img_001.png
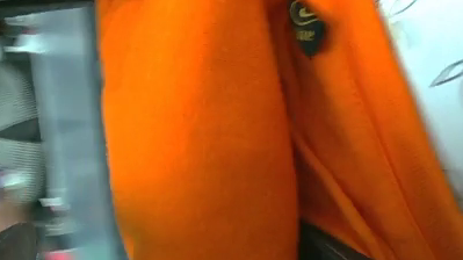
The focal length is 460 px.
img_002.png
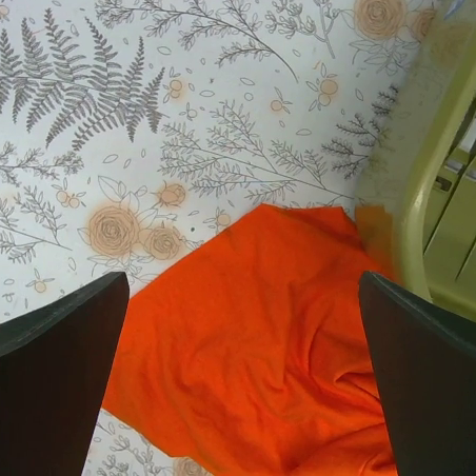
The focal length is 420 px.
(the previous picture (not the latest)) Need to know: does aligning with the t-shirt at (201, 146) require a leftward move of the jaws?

No.

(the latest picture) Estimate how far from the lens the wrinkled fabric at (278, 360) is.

I'd estimate 0.317 metres.

